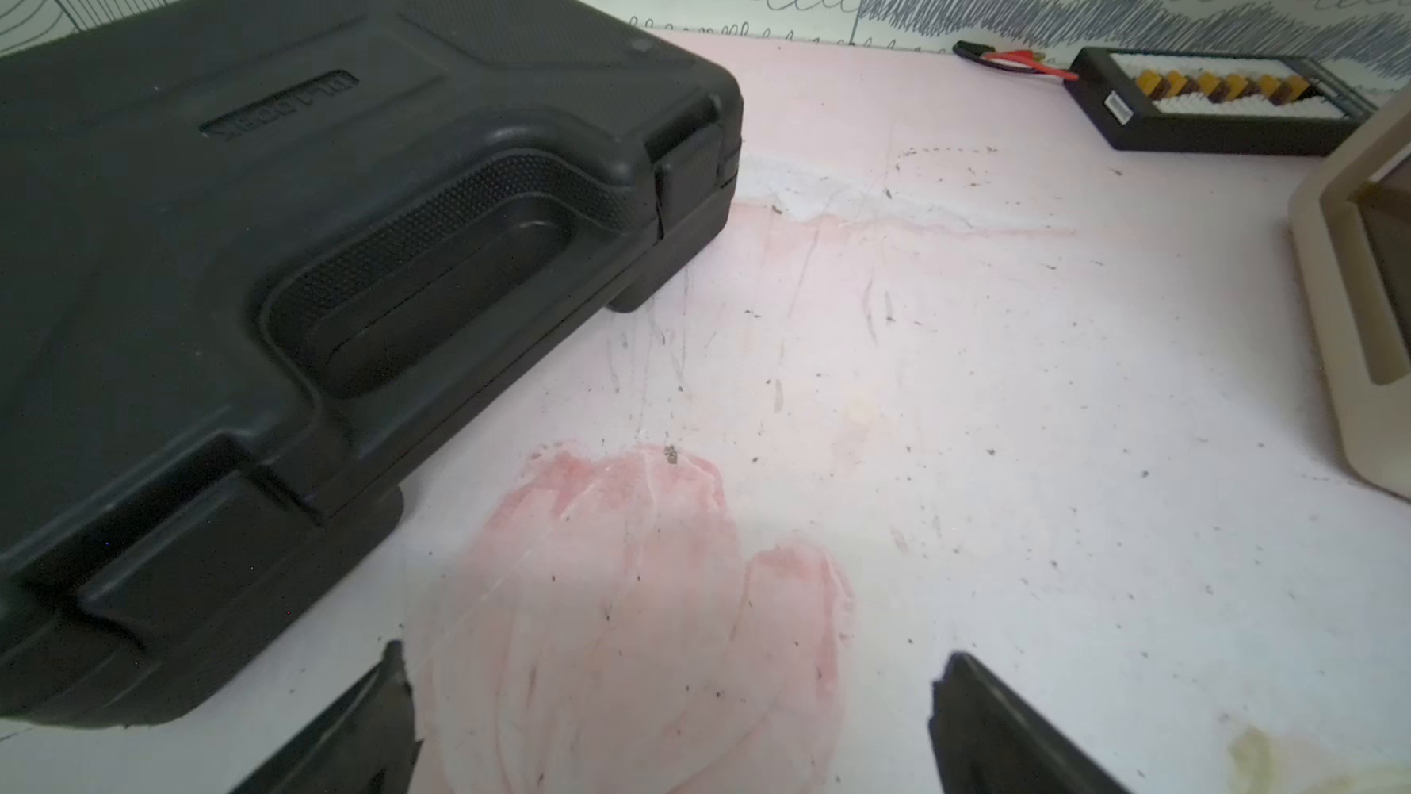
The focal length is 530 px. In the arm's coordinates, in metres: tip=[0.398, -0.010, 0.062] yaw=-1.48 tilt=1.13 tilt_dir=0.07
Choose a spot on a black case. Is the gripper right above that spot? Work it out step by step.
Black case: pixel (281, 208)
Going straight down, the gripper lands at: (667, 729)
Gap right in the picture ~ -0.100 m
Gap up in the picture ~ 0.097 m
Picture right, in the arm's axes = (cos(yaw), sin(yaw)) = (cos(-1.48), sin(-1.48)) = (0.091, -0.996)
Picture up, in the arm's axes = (-sin(yaw), cos(yaw)) = (0.996, 0.091)
Move = gap right * picture right + gap up * picture up = -0.100 * (0.091, -0.996) + 0.097 * (0.996, 0.091) = (0.088, 0.108) m
Target = tip + move = (0.398, -0.010) + (0.088, 0.108) = (0.486, 0.098) m
Length of the move = sqrt(0.088**2 + 0.108**2) = 0.139 m
Lined up (within 0.02 m)? 0.139 >= 0.02, so no
